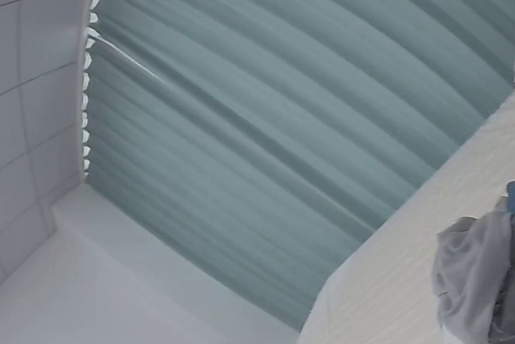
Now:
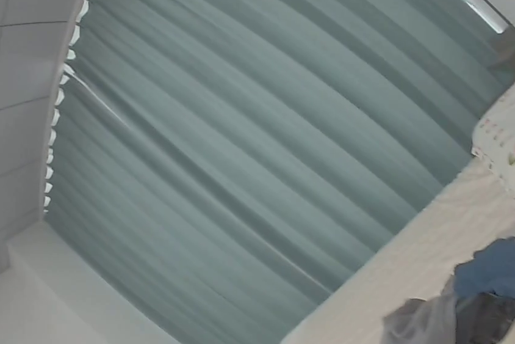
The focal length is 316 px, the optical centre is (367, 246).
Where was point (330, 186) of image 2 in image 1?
[370, 123]
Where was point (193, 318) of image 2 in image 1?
[239, 263]
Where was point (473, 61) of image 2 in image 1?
out of view
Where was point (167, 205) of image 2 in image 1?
[207, 155]
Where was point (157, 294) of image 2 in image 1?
[202, 243]
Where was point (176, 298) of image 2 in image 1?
[222, 245]
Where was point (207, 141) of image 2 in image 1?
[243, 87]
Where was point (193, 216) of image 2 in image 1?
[233, 163]
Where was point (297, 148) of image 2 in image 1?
[334, 87]
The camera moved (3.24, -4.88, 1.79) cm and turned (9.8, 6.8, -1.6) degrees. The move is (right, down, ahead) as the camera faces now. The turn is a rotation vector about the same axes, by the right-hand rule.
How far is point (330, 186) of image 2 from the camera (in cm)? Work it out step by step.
Same point in image 1: (370, 123)
Lens distortion: small
With the camera's turn undone = (370, 123) rotated by (-9.8, -6.8, 1.6) degrees = (336, 181)
Disparity in x = 336 − 330 = 6 px, too small to triangulate
Estimated depth ≈ 170.5 cm
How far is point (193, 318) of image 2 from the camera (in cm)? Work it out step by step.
Same point in image 1: (239, 263)
Lens distortion: too large to triangulate
Estimated depth ≈ 246.1 cm
